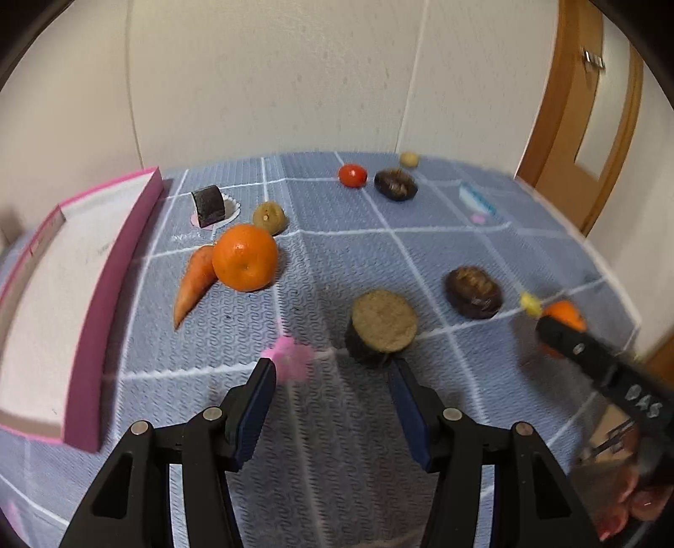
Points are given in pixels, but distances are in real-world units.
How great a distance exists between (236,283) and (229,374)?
0.173 ft

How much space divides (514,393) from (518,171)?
0.605m

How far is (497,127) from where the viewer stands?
35.9 centimetres

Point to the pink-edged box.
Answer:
[95, 323]

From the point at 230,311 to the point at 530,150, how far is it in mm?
701

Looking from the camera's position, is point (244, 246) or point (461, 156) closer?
point (244, 246)

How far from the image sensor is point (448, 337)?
15.1 cm

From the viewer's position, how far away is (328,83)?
26.0cm

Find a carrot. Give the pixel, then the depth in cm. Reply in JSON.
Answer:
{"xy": [194, 283], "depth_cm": 14.4}

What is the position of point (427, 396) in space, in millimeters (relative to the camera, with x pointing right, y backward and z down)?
(34, -84, 37)

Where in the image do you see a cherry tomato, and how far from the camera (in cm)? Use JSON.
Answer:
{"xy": [352, 175], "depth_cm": 25.0}

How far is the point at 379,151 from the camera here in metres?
0.361

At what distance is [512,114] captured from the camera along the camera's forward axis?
0.335 m

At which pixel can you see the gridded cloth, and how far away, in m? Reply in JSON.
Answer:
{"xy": [337, 253], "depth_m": 0.190}

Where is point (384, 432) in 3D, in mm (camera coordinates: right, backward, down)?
(26, -111, 67)

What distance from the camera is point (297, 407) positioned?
0.116 m

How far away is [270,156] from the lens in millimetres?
313

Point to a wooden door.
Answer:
[590, 106]

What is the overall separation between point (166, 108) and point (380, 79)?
0.292 m

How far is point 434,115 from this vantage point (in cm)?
32.7

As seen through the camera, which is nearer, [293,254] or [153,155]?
[293,254]

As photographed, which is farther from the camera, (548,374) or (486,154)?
(486,154)
